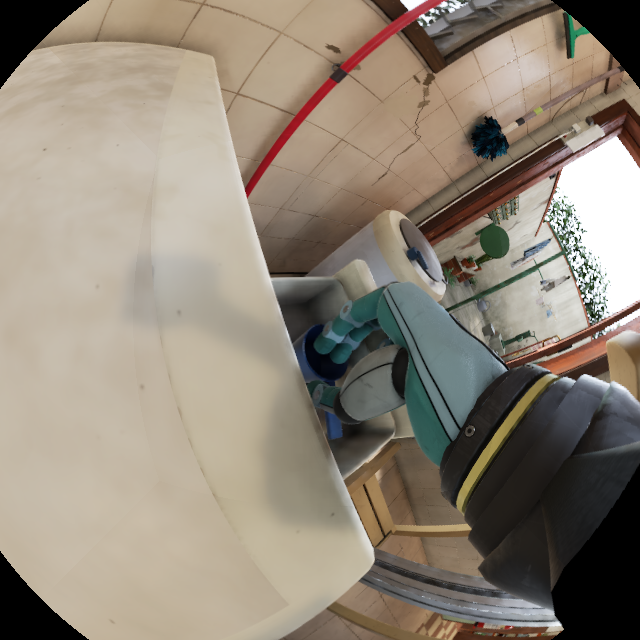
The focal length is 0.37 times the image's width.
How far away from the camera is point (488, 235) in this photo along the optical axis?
6.373ft

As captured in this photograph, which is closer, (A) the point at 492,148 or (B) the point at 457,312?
(A) the point at 492,148

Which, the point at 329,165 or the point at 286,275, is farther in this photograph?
the point at 286,275

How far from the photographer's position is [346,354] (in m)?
0.201

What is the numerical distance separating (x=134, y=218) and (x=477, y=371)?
0.437 ft

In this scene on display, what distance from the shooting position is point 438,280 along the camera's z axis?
67.0cm

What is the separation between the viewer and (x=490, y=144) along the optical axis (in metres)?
0.467

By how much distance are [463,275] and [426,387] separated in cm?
451.5

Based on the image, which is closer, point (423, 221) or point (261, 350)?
point (261, 350)

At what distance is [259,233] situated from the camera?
79.2 centimetres

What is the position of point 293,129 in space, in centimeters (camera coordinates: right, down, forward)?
(-5.5, -39.2, 37.8)

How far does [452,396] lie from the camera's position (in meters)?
0.065

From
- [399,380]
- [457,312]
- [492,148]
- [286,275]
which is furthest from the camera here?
[457,312]

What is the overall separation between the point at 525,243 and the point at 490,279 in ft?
3.893

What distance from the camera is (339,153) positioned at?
0.540m

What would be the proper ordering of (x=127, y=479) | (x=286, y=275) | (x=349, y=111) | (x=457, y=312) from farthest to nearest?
(x=457, y=312) > (x=286, y=275) > (x=349, y=111) > (x=127, y=479)

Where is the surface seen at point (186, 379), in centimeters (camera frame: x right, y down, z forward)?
(-4.0, 1.8, 6.3)

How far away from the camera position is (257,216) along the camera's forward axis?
2.289 ft

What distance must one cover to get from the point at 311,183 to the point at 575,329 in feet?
18.959

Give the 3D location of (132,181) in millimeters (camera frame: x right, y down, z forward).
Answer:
(-80, -59, 67)

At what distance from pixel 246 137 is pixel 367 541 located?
0.632 meters

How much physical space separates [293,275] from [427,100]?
3.292 feet

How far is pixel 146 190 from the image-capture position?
2.78 inches
